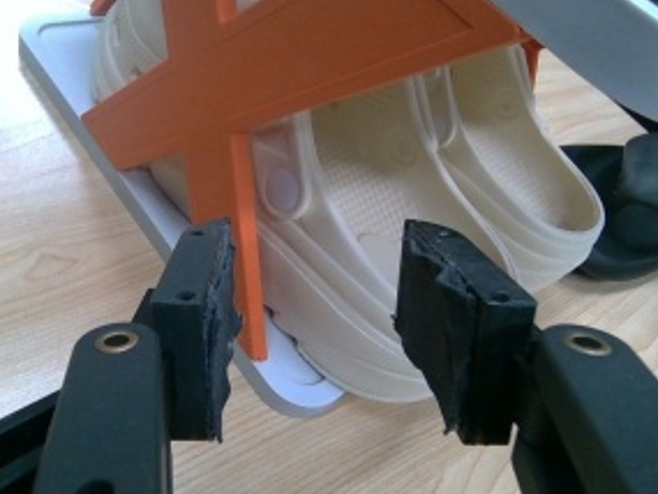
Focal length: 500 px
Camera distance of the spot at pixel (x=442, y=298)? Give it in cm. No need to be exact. 9 cm
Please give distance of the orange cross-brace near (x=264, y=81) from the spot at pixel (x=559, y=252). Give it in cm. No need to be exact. 18 cm
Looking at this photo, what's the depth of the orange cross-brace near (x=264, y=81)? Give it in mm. 141 mm
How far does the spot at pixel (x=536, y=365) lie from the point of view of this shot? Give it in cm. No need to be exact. 7 cm
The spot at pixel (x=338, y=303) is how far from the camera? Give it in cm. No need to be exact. 19 cm
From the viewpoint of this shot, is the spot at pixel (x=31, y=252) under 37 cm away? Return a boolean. True
